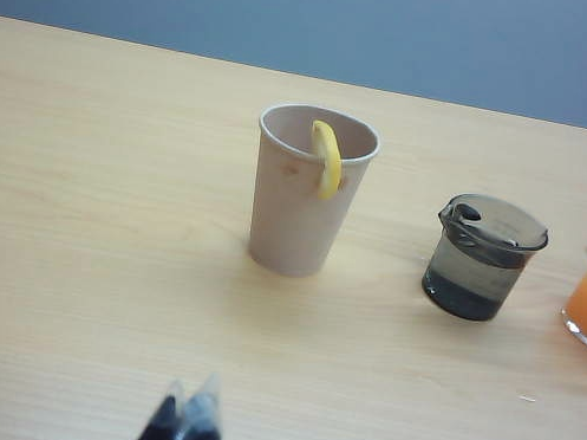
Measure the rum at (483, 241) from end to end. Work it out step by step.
True size ≈ 8.3 cm
Edges: (437, 304), (512, 203)
Size in the image = √((512 − 437)² + (304 − 203)²) = 126 px
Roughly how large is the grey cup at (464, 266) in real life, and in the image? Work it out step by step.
True size ≈ 8.4 cm
Edges: (437, 305), (511, 203)
Size in the image = √((511 − 437)² + (305 − 203)²) = 126 px
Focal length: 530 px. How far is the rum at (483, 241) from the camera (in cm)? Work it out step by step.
Depth = focal length × true size ÷ size in the image = 530 × 8.3 ÷ 126 = 34.9 cm
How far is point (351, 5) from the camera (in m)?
0.649
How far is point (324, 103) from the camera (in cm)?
62.3
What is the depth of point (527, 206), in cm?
48.7
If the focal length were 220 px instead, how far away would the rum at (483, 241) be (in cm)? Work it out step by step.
Depth = focal length × true size ÷ size in the image = 220 × 8.3 ÷ 126 = 14.5 cm
